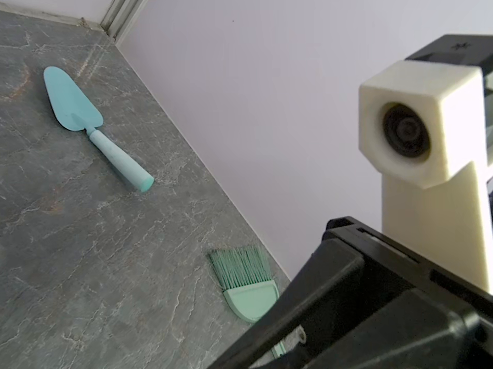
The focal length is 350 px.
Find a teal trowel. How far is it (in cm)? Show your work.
Pixel: (78, 115)
Opposite edges: (43, 74), (142, 191)
Size in pixels = sqrt((142 - 43)**2 + (191 - 74)**2) = 153 px
Physical size ~ 19.4 cm
Depth = focal length * physical size / size in pixels = 350 * 19.4 / 153 = 44.4 cm
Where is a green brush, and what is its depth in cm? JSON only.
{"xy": [243, 275], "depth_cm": 55.1}
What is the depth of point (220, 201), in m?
0.636
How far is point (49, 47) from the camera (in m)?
0.535
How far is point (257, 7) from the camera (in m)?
0.628
